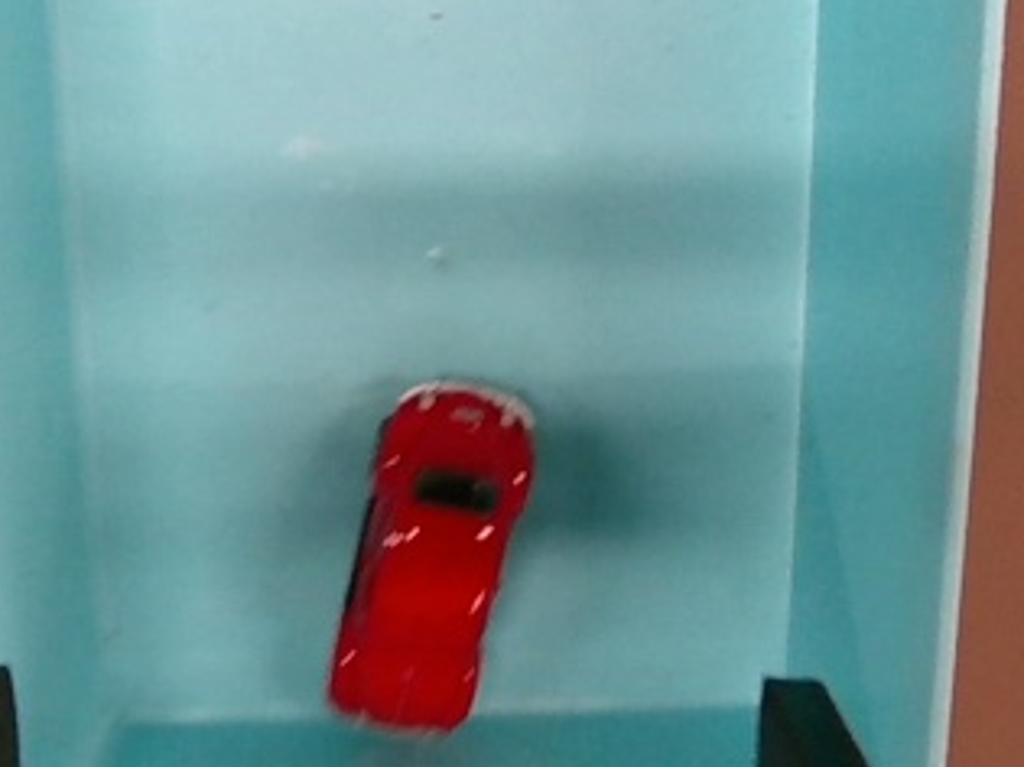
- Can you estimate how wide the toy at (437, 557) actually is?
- ~4.1 cm
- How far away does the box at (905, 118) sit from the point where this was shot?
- ~31.3 cm
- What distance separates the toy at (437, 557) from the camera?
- ~34.1 cm
